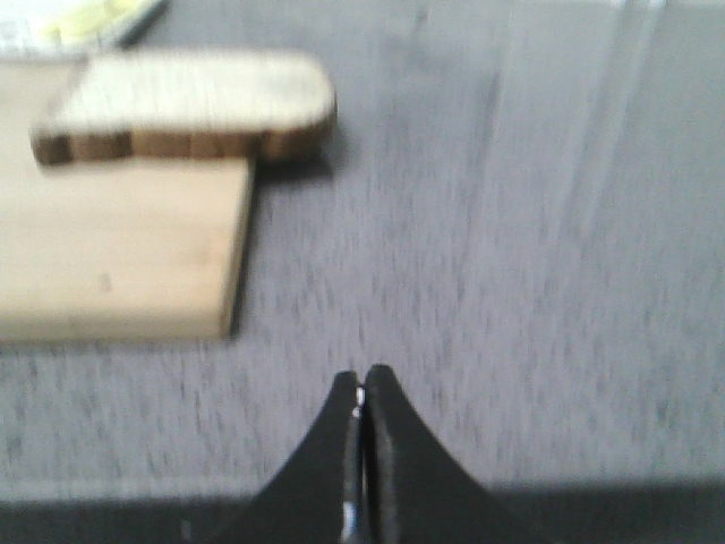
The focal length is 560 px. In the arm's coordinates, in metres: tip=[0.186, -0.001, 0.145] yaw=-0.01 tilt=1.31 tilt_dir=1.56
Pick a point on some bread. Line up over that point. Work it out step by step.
Bread: at (195, 104)
Going straight down, the gripper lands at: (371, 537)
Offset right in the picture ≈ -0.086 m
Offset up in the picture ≈ 0.200 m
Picture right, in the arm's axes = (cos(yaw), sin(yaw)) = (cos(-0.01), sin(-0.01)) = (1.000, -0.010)
Picture up, in the arm's axes = (-sin(yaw), cos(yaw)) = (0.010, 1.000)
Move = offset right × picture right + offset up × picture up = -0.086 × (1.000, -0.010) + 0.200 × (0.010, 1.000) = (-0.084, 0.201) m
New position = tip + move = (0.186, -0.001) + (-0.084, 0.201) = (0.102, 0.200) m
Length of the move = √((-0.084)² + 0.201²) = 0.218 m
Lined up before the move (within 0.02 m)? 0.218 ≥ 0.02, so no
